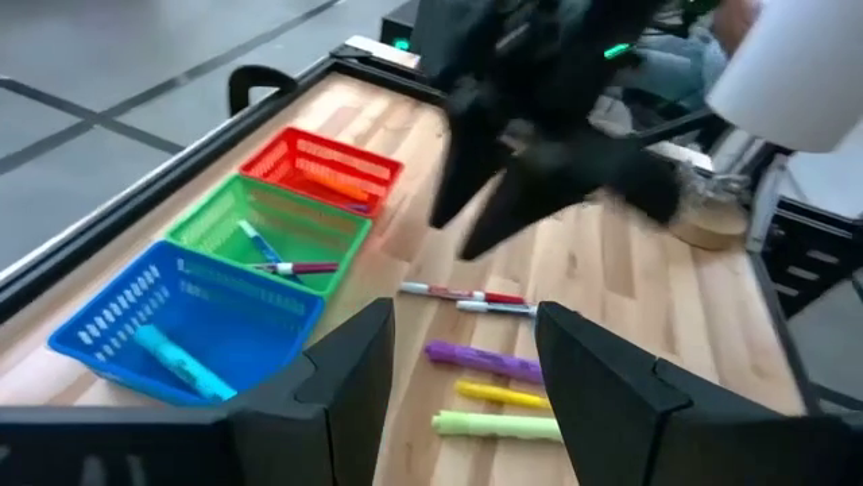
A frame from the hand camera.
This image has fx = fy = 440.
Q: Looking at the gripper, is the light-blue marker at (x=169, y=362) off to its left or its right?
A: left
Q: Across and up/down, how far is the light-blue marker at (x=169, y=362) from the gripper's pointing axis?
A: left by 217 mm and down by 144 mm
